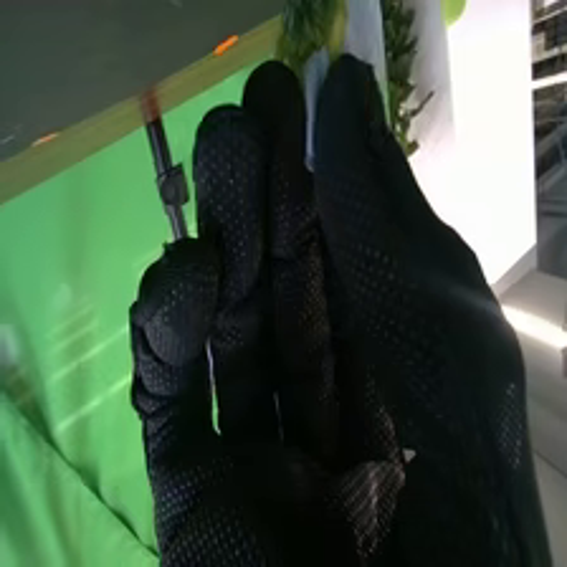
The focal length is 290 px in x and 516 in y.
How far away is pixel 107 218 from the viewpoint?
1112mm

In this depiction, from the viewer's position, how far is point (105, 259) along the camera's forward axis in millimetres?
1128

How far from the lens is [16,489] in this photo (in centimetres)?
111.0

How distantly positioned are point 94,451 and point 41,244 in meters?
0.515

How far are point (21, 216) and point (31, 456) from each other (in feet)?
1.742

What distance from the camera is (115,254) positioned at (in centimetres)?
113.7

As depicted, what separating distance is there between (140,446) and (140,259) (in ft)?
1.563

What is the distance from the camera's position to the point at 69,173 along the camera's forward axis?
105.4 centimetres

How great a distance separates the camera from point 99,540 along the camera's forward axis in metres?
1.242

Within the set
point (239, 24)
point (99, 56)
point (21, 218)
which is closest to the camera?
point (99, 56)

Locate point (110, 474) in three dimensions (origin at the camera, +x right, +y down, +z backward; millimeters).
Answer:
(-765, 472, -1231)

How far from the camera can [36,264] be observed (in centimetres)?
105.9

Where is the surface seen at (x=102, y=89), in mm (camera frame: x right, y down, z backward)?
(-133, -78, -205)

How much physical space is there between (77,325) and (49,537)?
0.519m

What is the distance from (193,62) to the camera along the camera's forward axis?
254mm

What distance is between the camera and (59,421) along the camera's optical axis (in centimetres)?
114.1

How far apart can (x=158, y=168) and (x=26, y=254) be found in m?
1.031

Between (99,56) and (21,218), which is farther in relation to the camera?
(21,218)

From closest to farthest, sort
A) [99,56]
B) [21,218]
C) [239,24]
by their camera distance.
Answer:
[99,56] → [239,24] → [21,218]

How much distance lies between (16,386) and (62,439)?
0.192 meters

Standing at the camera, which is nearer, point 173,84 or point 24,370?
point 173,84

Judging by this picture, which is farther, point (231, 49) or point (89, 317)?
point (89, 317)

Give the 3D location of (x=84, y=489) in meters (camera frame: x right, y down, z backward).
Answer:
(-0.854, 0.497, -1.200)
